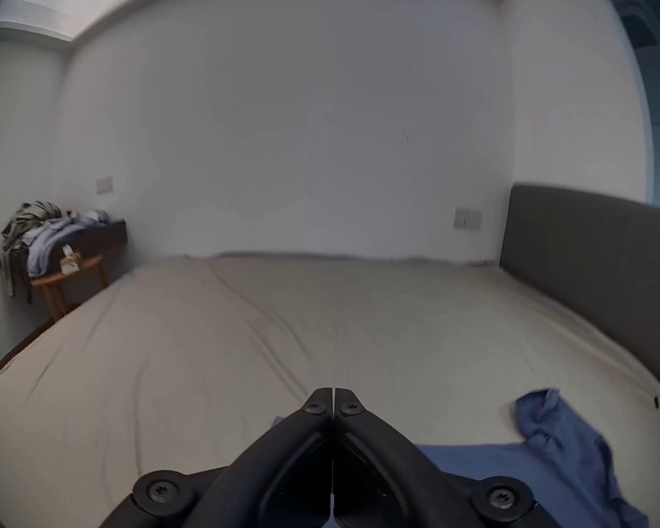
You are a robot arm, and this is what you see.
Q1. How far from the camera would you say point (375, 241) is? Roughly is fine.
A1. 125 cm

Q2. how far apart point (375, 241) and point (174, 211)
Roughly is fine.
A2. 110 cm

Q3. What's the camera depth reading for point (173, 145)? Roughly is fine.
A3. 108 cm

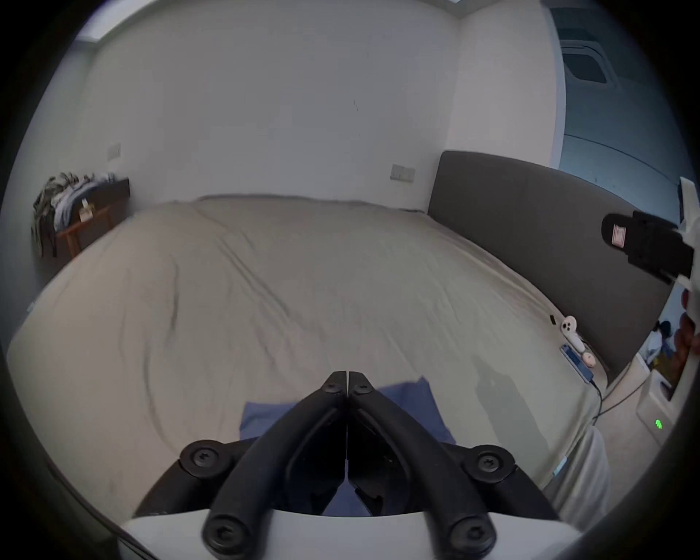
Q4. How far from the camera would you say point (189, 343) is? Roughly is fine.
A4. 26 cm

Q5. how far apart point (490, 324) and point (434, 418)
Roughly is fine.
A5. 31 cm

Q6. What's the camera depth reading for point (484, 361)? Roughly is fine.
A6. 33 cm

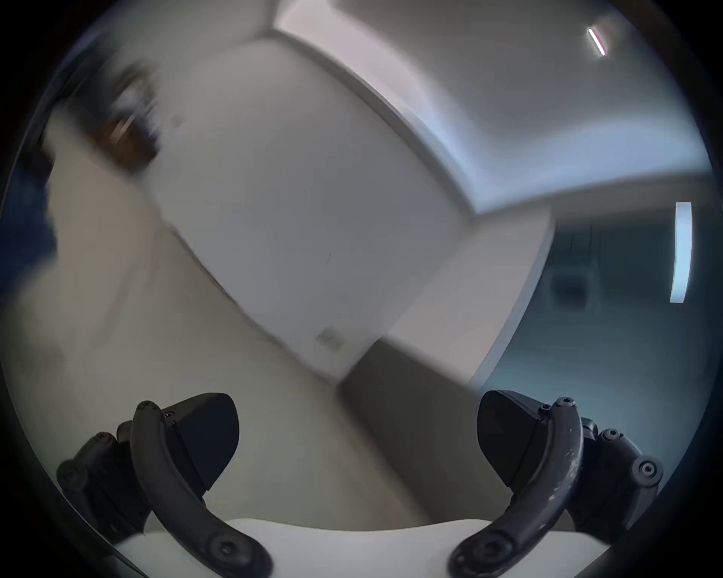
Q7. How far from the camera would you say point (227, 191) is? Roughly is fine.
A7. 115 cm

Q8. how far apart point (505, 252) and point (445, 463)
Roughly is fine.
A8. 117 cm

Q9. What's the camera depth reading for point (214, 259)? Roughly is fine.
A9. 116 cm

